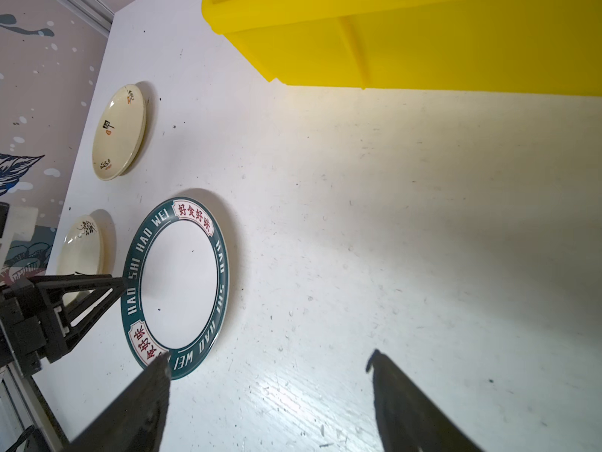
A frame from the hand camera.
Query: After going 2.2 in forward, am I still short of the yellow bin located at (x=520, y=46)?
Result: yes
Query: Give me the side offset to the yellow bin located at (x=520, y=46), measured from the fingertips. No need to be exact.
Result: It's 12 cm to the right.
